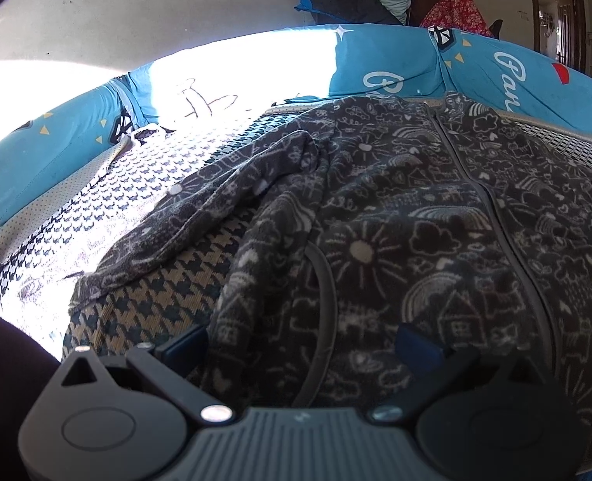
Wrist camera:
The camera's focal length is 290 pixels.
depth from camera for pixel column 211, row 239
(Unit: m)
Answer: roughly 0.236 meters
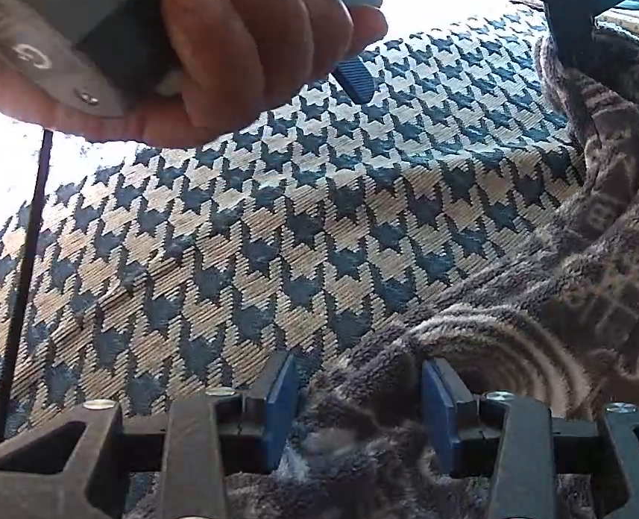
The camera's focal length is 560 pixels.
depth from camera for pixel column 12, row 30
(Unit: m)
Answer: roughly 0.090 meters
